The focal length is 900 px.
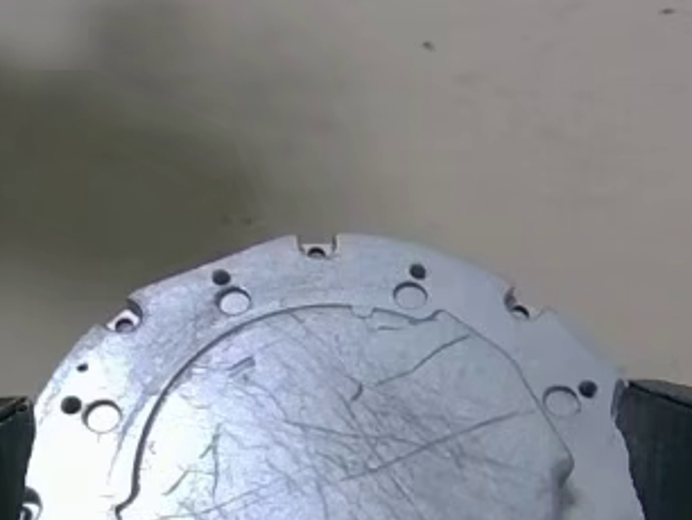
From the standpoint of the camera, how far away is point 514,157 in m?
0.20

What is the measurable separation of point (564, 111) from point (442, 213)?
4.3 centimetres

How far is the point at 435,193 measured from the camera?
19.4 centimetres

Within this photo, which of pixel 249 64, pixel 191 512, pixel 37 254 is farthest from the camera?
pixel 249 64

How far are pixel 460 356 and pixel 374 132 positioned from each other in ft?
0.32

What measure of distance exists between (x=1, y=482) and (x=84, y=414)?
0.084 ft

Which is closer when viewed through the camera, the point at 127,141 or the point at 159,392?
the point at 159,392

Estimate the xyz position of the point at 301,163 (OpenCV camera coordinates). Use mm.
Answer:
(-10, -20, 195)

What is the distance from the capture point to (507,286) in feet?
0.41

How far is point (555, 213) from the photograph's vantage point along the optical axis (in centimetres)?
19.4

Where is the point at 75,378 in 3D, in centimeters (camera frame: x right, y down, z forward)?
(-3.5, 1.6, 11.3)

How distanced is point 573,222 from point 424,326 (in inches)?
3.32

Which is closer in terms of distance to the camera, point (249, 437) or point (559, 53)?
point (249, 437)

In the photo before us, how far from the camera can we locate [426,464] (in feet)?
0.34

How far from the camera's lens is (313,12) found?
0.739 ft

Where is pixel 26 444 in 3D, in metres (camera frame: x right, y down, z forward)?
(-0.034, 0.020, 0.092)

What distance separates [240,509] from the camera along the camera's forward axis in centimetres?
10.0

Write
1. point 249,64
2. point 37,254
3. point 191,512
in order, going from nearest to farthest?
point 191,512 < point 37,254 < point 249,64

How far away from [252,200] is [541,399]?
0.09 m

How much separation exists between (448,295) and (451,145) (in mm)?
86

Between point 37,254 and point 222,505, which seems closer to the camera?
point 222,505

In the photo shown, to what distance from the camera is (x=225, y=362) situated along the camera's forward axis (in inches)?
4.47

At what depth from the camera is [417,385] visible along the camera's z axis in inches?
4.42
